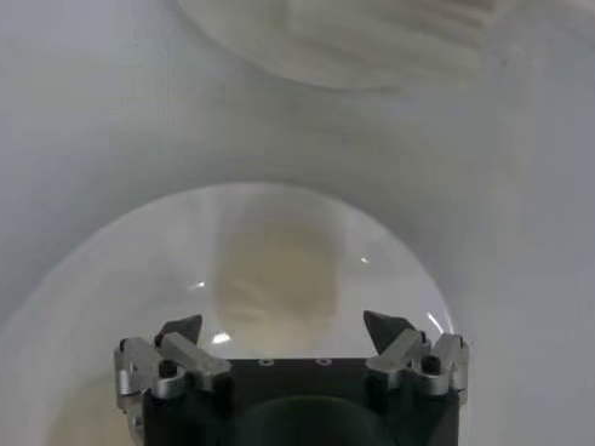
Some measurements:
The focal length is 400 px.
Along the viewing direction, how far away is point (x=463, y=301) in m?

0.318 m.

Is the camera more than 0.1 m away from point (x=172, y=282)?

Yes.

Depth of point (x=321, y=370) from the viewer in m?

0.156 m.

